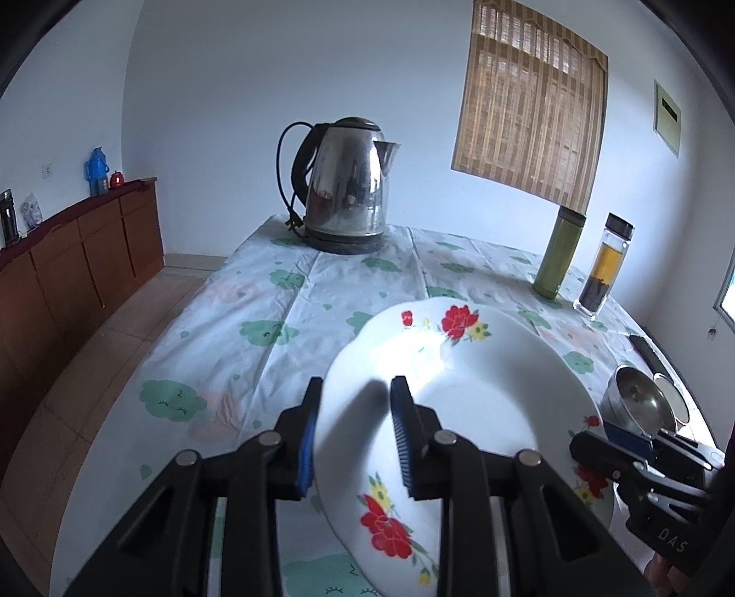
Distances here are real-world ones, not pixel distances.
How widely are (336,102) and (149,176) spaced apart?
61.54 inches

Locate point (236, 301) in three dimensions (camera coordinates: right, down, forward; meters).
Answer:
(-0.160, -0.017, 0.342)

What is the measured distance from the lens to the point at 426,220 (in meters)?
1.755

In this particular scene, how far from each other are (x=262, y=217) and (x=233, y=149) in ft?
1.792

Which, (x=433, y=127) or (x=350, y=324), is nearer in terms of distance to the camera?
(x=350, y=324)

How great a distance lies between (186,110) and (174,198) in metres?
0.703

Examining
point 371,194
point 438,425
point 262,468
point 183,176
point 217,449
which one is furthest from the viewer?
point 183,176

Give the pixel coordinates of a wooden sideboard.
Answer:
[78,257]

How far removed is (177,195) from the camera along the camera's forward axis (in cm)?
168.4

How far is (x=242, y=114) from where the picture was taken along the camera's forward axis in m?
1.367

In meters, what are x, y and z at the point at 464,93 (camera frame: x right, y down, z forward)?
(0.653, -1.366, 1.249)

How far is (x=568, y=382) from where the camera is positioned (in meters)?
0.145

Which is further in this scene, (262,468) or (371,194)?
(371,194)

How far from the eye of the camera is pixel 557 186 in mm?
1503

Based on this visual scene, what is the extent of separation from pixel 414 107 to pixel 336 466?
183.1 centimetres

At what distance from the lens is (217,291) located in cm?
35.2

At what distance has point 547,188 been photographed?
152.8 centimetres

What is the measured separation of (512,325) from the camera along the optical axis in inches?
6.60
